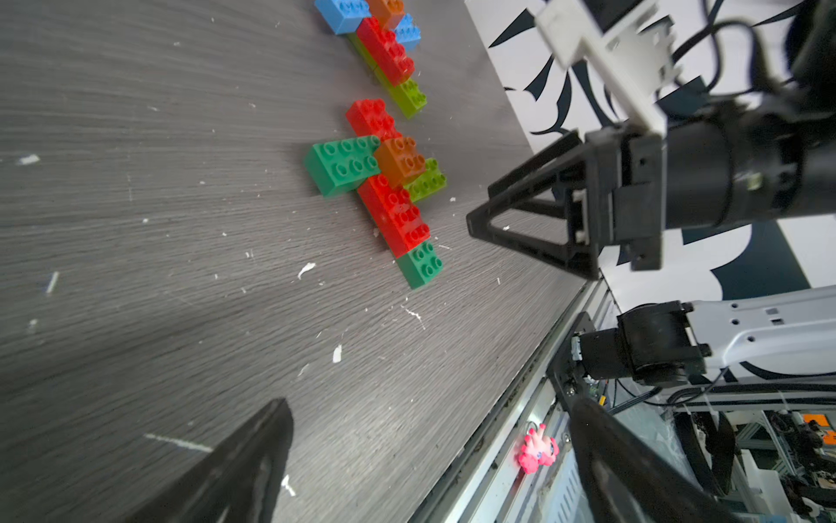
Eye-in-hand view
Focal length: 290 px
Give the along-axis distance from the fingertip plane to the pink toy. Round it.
11cm
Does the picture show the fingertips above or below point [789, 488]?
above
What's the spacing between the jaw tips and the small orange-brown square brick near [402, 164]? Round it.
19cm
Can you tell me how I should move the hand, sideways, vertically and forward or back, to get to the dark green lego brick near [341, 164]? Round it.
left 7cm, up 4cm, forward 17cm
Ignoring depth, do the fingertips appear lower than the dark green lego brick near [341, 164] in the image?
yes
